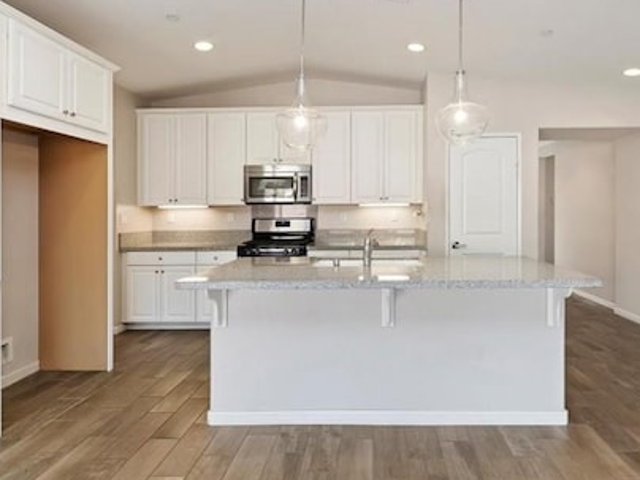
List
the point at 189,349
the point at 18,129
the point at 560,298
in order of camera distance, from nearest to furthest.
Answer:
the point at 560,298 → the point at 18,129 → the point at 189,349

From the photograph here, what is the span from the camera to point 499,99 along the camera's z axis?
16.0 feet

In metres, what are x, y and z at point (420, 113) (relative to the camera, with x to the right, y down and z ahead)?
(1.11, -1.39, 5.25)

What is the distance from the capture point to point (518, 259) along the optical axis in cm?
349

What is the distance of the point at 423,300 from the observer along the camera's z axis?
3.01 meters

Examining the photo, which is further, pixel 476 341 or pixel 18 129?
pixel 18 129

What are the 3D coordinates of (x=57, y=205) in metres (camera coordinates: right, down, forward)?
(-2.08, -0.29, 4.11)

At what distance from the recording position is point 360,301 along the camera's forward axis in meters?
3.05

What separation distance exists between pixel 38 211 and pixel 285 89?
2881 millimetres

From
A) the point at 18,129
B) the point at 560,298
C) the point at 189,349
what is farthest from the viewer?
the point at 189,349

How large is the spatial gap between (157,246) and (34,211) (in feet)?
4.70

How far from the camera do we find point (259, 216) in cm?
581

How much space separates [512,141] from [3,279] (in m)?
4.57

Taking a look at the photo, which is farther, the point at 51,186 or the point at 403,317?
the point at 51,186

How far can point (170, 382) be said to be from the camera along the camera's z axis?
3927 mm

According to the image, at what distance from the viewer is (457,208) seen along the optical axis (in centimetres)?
496

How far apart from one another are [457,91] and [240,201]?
3067 millimetres

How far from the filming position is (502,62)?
4314mm

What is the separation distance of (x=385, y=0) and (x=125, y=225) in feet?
12.0

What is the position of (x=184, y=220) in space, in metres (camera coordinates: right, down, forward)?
(-1.56, -0.24, 5.93)

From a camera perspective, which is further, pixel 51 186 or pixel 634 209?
pixel 634 209

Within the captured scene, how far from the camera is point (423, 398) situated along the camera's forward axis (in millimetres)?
3050

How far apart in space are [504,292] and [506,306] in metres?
0.09
